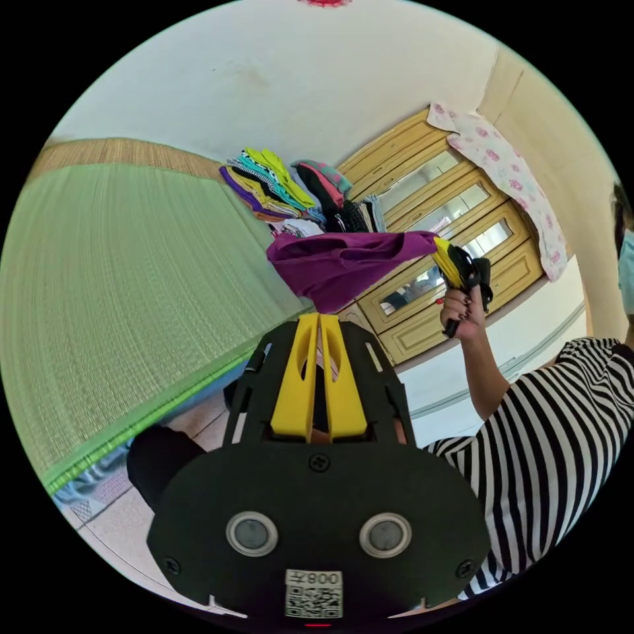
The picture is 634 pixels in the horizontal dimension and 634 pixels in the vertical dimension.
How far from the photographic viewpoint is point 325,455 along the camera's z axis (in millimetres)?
49

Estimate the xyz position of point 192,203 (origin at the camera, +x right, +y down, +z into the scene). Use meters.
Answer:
(-0.422, -0.401, 0.456)

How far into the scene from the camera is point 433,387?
1.470 metres

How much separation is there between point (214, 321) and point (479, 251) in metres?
1.793

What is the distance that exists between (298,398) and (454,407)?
2.058 m

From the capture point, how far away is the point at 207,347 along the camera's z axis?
32.2cm

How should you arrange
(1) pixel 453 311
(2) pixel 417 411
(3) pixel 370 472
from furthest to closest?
(2) pixel 417 411 → (1) pixel 453 311 → (3) pixel 370 472

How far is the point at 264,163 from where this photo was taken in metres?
0.630

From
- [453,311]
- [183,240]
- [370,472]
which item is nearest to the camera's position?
[370,472]

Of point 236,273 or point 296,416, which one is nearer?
point 296,416

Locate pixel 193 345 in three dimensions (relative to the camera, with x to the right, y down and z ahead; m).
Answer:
(-0.236, 0.042, 0.301)

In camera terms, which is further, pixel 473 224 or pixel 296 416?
pixel 473 224

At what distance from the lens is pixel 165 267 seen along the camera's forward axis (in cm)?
31.4

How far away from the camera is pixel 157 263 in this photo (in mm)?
300

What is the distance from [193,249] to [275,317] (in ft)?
0.974

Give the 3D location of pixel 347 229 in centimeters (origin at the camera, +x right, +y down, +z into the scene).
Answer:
(18.7, -61.9, 113.2)

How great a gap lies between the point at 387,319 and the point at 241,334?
1405 mm

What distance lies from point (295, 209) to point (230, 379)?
34.20 inches

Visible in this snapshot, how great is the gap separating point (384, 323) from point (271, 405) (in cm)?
163.6

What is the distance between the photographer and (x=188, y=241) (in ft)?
1.287

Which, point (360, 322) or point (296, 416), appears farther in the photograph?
point (360, 322)

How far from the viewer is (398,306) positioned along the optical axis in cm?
151.1

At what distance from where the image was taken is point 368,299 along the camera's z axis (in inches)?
62.92
